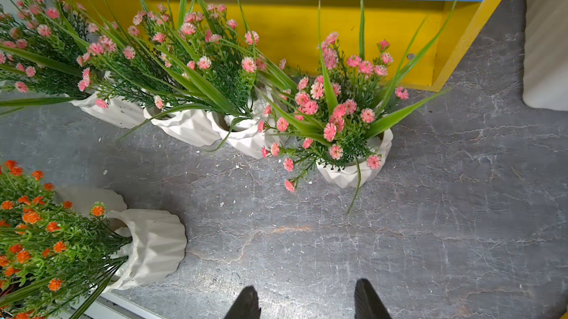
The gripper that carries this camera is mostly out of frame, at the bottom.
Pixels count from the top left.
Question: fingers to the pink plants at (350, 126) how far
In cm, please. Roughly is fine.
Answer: about 12 centimetres

